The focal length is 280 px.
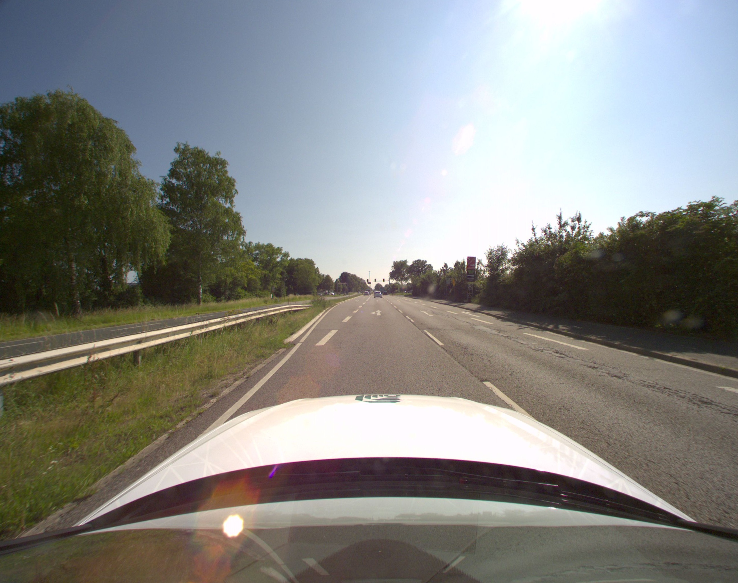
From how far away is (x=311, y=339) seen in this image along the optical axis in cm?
951

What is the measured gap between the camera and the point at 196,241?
92.2 feet

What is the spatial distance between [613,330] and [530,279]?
8040mm

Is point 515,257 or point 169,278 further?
point 169,278

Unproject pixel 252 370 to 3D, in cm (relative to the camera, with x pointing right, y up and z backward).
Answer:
(-262, -173, -598)

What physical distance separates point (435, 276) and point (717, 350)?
5136cm

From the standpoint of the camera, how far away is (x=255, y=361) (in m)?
6.83

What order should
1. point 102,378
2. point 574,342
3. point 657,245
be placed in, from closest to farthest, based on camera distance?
point 102,378 → point 574,342 → point 657,245

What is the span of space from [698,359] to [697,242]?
5162mm

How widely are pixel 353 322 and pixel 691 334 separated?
11993 millimetres

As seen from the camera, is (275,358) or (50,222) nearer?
(275,358)

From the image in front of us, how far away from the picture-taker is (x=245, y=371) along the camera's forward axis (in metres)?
5.93

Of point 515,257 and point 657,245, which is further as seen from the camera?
point 515,257

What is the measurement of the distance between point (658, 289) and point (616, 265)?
1.75 metres

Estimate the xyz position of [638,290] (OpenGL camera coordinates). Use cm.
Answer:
(990, -3, -1034)

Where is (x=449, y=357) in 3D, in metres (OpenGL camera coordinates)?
(1.79, -1.58, -6.51)

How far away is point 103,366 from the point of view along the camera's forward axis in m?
4.42

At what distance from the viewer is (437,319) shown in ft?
49.7

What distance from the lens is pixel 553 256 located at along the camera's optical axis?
15.7 metres

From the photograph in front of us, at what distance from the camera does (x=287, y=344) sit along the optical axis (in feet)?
27.3

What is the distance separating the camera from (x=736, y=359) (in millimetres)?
5916

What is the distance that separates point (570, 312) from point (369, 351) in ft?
41.0

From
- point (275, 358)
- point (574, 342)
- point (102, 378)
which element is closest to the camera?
point (102, 378)
